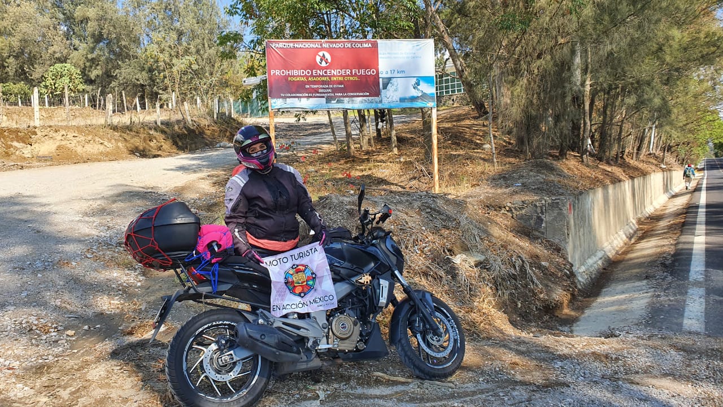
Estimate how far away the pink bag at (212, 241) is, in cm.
371.3
